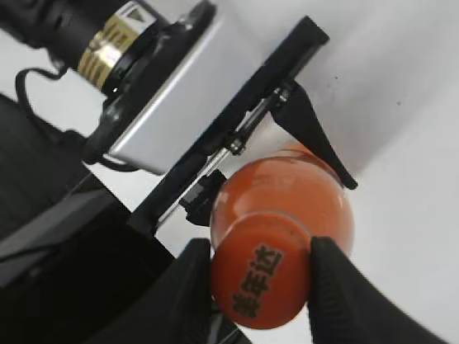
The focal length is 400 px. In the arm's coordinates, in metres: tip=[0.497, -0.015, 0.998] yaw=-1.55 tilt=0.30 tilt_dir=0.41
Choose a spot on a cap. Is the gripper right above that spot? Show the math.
Cap: at (257, 282)
Where the gripper would land: (262, 268)
Offset right in the picture ≈ -0.001 m
Offset up in the picture ≈ -0.001 m
Picture right, in the arm's axes = (cos(yaw), sin(yaw)) = (cos(-1.55), sin(-1.55)) = (0.021, -1.000)
Picture up, in the arm's axes = (-sin(yaw), cos(yaw)) = (1.000, 0.021)
Move = offset right · picture right + offset up · picture up = -0.001 · (0.021, -1.000) + (-0.001) · (1.000, 0.021) = (-0.001, 0.001) m
Goal = tip + move = (0.497, -0.015) + (-0.001, 0.001) = (0.496, -0.014) m
Length of the move = √((-0.001)² + 0.001²) = 0.001 m
Lined up (within 0.02 m)? 0.001 < 0.02, so yes
